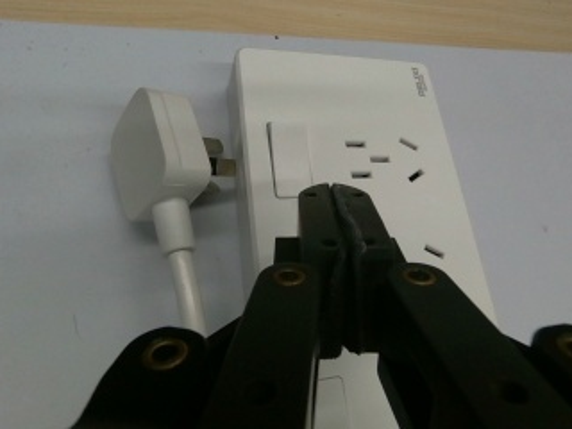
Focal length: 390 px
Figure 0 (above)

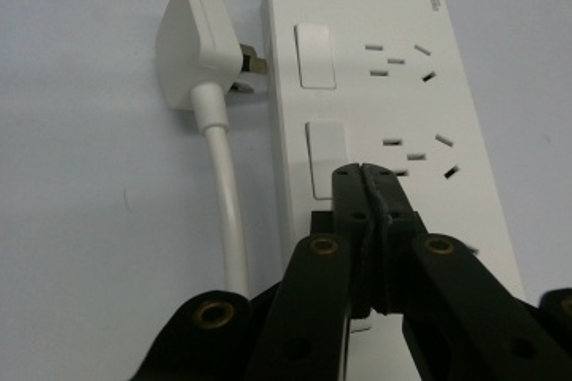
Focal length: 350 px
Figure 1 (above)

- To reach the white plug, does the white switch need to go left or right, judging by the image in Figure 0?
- Left.
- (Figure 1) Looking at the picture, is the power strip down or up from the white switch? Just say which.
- Down.
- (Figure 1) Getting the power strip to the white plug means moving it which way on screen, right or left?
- Left.
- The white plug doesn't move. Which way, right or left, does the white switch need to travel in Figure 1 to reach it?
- Left.
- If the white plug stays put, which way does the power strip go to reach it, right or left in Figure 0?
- Left.
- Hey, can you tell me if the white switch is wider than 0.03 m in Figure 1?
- No.
